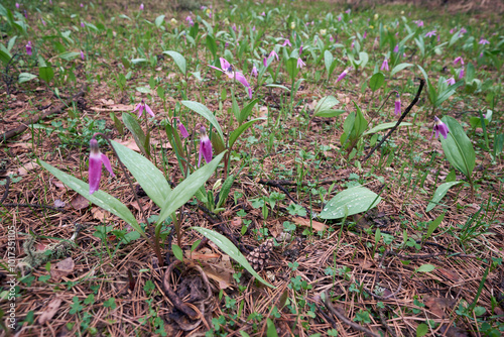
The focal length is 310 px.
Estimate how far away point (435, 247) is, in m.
0.371
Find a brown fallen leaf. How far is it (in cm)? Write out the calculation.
Pixel: (307, 224)
Endpoints: (293, 219), (327, 227)
Size in the image = sqrt((327 - 293)^2 + (227 - 219)^2) = 35 px
Actual size: about 4.3 cm
Depth = focal length * actual size / size in the image = 310 * 4.3 / 35 = 38.1 cm
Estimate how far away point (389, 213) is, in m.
0.413
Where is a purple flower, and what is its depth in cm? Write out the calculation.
Pixel: (97, 165)
Endpoints: (94, 136), (96, 191)
Size in the image = sqrt((96 - 94)^2 + (191 - 136)^2) = 55 px
Actual size: about 4.8 cm
Depth = focal length * actual size / size in the image = 310 * 4.8 / 55 = 27.1 cm
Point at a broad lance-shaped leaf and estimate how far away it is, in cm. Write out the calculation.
Pixel: (96, 197)
Endpoints: (37, 160), (146, 236)
Size in the image = sqrt((146 - 37)^2 + (236 - 160)^2) = 133 px
Actual size: about 12.8 cm
Depth = focal length * actual size / size in the image = 310 * 12.8 / 133 = 29.8 cm
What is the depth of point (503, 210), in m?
0.433
